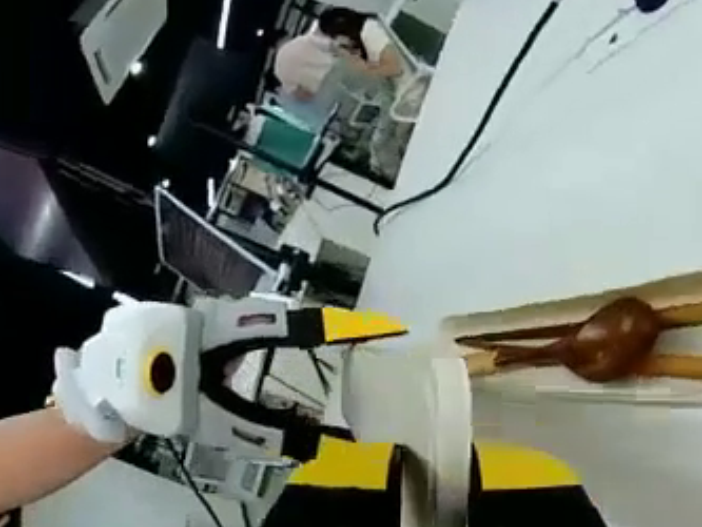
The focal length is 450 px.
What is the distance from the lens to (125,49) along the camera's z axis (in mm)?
2950

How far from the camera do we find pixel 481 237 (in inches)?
15.24

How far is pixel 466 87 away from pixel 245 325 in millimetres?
466

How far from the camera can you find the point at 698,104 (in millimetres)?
185

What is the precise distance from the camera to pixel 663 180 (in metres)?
0.203

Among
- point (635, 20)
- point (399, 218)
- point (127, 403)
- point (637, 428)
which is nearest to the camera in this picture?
point (637, 428)

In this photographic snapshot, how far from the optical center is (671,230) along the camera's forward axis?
18.9 cm

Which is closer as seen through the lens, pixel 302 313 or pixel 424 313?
pixel 302 313

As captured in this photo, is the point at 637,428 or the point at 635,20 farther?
the point at 635,20

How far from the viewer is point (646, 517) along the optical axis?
143 mm

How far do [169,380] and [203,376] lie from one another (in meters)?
0.028

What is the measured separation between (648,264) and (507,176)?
0.656ft

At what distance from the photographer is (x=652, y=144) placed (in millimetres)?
218

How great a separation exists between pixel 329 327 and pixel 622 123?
0.234m

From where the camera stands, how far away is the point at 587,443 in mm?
196

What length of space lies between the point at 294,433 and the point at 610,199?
0.242 meters

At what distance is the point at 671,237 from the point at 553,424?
0.126 metres

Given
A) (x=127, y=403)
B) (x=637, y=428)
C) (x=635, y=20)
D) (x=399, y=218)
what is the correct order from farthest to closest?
(x=399, y=218), (x=635, y=20), (x=127, y=403), (x=637, y=428)

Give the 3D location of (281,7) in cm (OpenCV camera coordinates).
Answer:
(-92.1, -297.8, 458.0)

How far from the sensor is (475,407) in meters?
0.305

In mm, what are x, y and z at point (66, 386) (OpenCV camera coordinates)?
(-171, 73, 216)

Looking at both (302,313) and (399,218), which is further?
(399,218)

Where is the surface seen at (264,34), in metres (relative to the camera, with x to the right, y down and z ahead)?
(-1.119, -2.697, 4.761)
